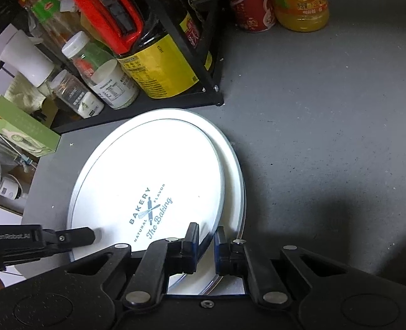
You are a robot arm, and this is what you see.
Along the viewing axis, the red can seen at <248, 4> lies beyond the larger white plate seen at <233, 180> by 0.098 m.
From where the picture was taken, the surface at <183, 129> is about 0.200 m away.
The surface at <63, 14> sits 0.231 m from the camera.
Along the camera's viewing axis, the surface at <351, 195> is 0.171 m out.
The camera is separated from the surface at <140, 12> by 0.192 m.
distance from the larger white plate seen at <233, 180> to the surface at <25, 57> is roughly 0.364 m
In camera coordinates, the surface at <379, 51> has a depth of 0.208 m.
